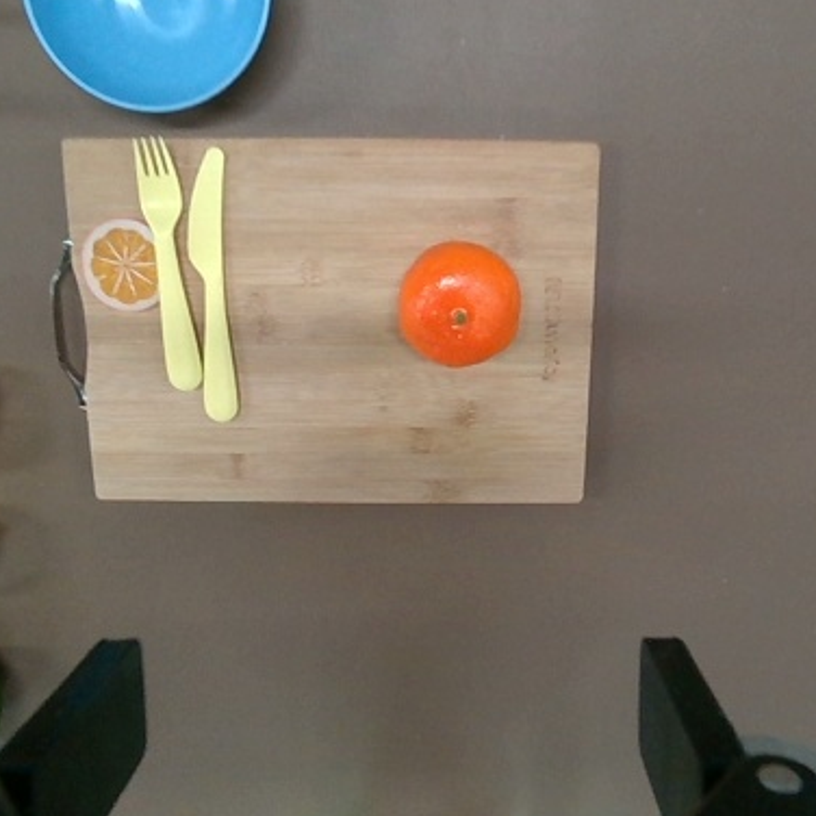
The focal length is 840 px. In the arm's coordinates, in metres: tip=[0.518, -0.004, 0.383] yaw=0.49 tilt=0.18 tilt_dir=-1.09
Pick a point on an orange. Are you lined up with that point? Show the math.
Orange: at (463, 296)
Spot straight below the gripper: (429, 293)
Offset right in the image ≈ 0.020 m
Offset up in the image ≈ -0.001 m
Image right, in the arm's axes = (cos(yaw), sin(yaw)) = (cos(0.49), sin(0.49)) = (0.882, 0.471)
Image up, in the arm's axes = (-sin(yaw), cos(yaw)) = (-0.471, 0.882)
Move = offset right × image right + offset up × image up = 0.020 × (0.882, 0.471) + (-0.001) × (-0.471, 0.882) = (0.018, 0.009) m
Target = tip + move = (0.518, -0.004) + (0.018, 0.009) = (0.536, 0.005) m
Distance to move = √(0.018² + 0.009²) = 0.02012 m
Lined up (within 0.02 m)? 0.02012 ≥ 0.02, so no
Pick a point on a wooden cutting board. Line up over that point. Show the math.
Wooden cutting board: at (346, 417)
Spot straight below the gripper: (429, 293)
Offset right in the image ≈ -0.057 m
Offset up in the image ≈ -0.093 m
Image right, in the arm's axes = (cos(yaw), sin(yaw)) = (cos(0.49), sin(0.49)) = (0.882, 0.471)
Image up, in the arm's axes = (-sin(yaw), cos(yaw)) = (-0.471, 0.882)
Move = offset right × image right + offset up × image up = -0.057 × (0.882, 0.471) + (-0.093) × (-0.471, 0.882) = (-0.006, -0.109) m
Target = tip + move = (0.518, -0.004) + (-0.006, -0.109) = (0.512, -0.113) m
Distance to move = √((-0.006)² + (-0.109)²) = 0.109 m
Lined up to begin with (within 0.02 m)? 0.109 ≥ 0.02, so no
